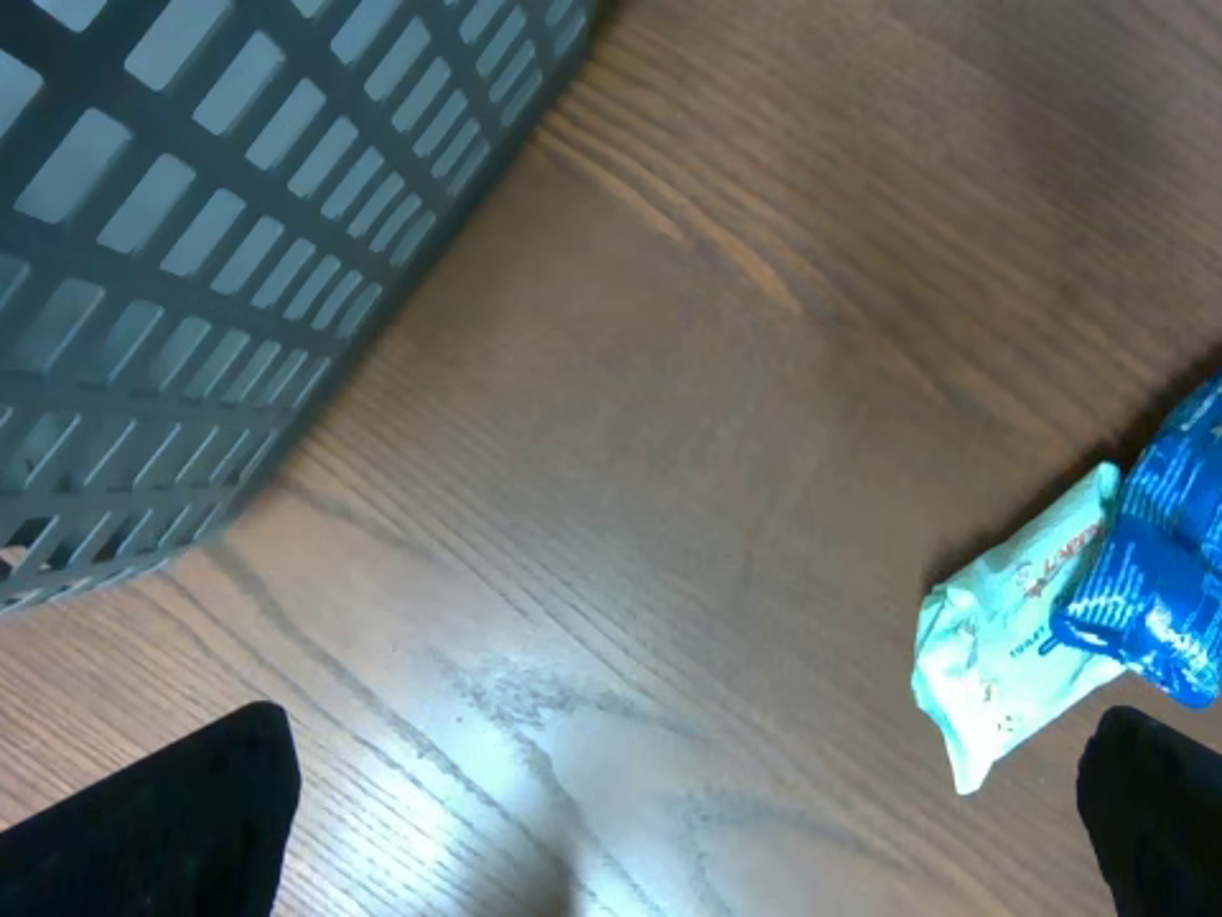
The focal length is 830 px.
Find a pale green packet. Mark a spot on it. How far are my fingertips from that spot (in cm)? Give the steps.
Where the fingertips would meet: pixel (674, 753), depth: about 9.5 cm
Pale green packet: pixel (996, 678), depth: about 32.5 cm
Ahead = object depth - fingertip depth = 32.5 - 9.5 = 23.0 cm
Right of the fingertips: about 12.5 cm
Down from the fingertips: about 5.2 cm
Total distance = sqrt(ahead^2 + right^2 + down^2) = sqrt(23.0^2 + 12.5^2 + 5.2^2) = 26.7 cm
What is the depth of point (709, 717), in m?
0.365
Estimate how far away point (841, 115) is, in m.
0.377
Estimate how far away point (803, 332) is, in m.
0.372
